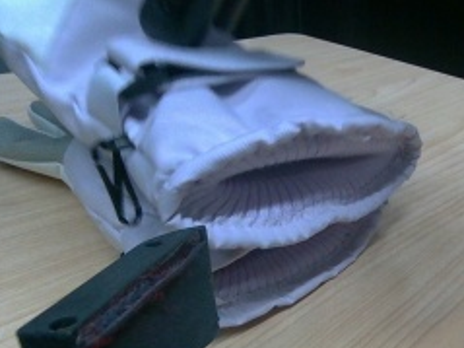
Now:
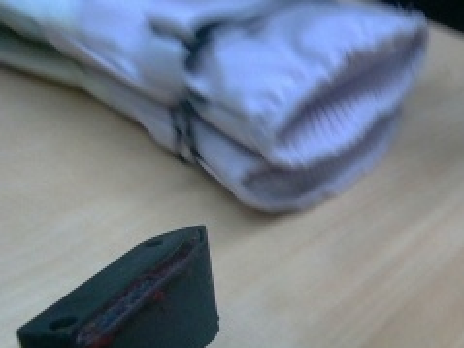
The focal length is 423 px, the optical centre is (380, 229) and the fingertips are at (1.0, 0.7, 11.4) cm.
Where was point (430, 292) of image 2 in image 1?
[451, 320]
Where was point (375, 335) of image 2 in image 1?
out of view
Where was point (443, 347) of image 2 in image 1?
out of view
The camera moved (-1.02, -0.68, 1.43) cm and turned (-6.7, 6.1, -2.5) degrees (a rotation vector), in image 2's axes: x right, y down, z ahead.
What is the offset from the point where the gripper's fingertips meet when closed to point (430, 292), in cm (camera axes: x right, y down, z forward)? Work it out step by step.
Same point in image 1: (451, 320)
Lens distortion: small
Corrected for the turn = (451, 320) rotated by (6.7, -6.1, 2.5) degrees = (402, 270)
Disparity in x = 402 - 430 = -28 px
Pixels from centre = 402 - 380 = 22 px
Depth = (focal length * move right - pixels from centre * move ahead) / disparity = (423 * (-1.02) - 22 * 1.43) / (-28) = (-431.46 - 31.46) / (-28) = -462.92 / (-28) = 16.5 cm
Right of the camera = (x - centre x) * depth / focal length = (430 - 380) * 16.5 / 423 = 2.0 cm
Down from the camera = (y - centre y) * depth / focal length = (292 - 229) * 16.5 / 423 = 2.5 cm
Offset = (right, down, depth) - fingertips = (2.0, 2.5, 16.5) - (1.0, 0.7, 11.4) = (1.0, 1.8, 5.1) cm
Between the fingers? no
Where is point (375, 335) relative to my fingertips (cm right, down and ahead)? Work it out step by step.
Same point in image 1: out of view, so can't triangulate
Estimated depth: about 14.6 cm
Right of the camera = (x - centre x) * depth / focal length = (375 - 380) * 14.6 / 423 = -0.2 cm
Down from the camera = (y - centre y) * depth / focal length = (335 - 229) * 14.6 / 423 = 3.7 cm
Offset = (right, down, depth) - fingertips = (-0.2, 3.7, 14.6) - (1.0, 0.7, 11.4) = (-1.2, 3.0, 3.2) cm
Between the fingers? no
